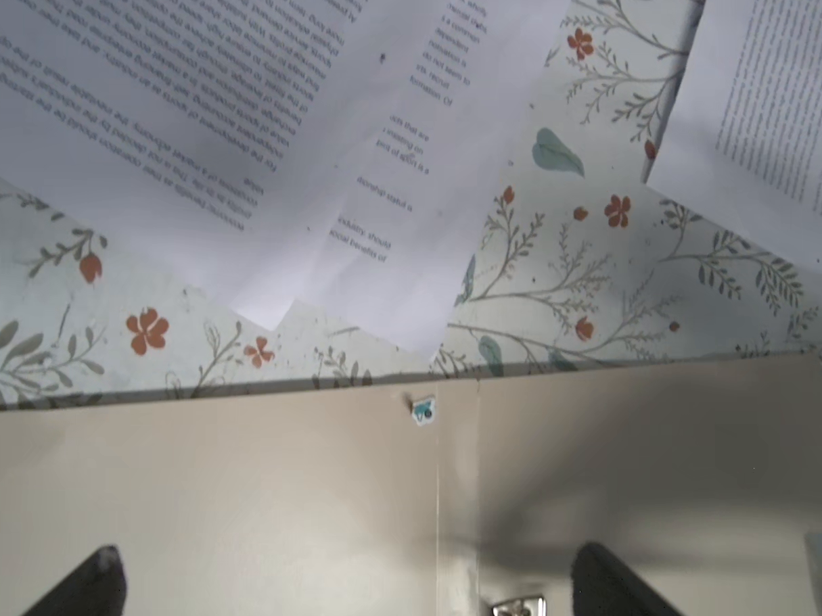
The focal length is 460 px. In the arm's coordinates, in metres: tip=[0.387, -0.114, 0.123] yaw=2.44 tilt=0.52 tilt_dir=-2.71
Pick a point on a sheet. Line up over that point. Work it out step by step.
Sheet: at (155, 59)
Where the gripper would land: (284, 439)
Gap right in the image ≈ -0.052 m
Gap up in the image ≈ 0.146 m
Image right, in the arm's axes = (cos(yaw), sin(yaw)) = (cos(2.44), sin(2.44)) = (-0.764, 0.645)
Image up, in the arm's axes = (-sin(yaw), cos(yaw)) = (-0.645, -0.764)
Move = gap right × image right + gap up × image up = -0.052 × (-0.764, 0.645) + 0.146 × (-0.645, -0.764) = (-0.054, -0.145) m
Goal = tip + move = (0.387, -0.114) + (-0.054, -0.145) = (0.333, -0.259) m
Length of the move = √((-0.054)² + (-0.145)²) = 0.155 m
Already lined up (within 0.02 m)? 0.155 ≥ 0.02, so no
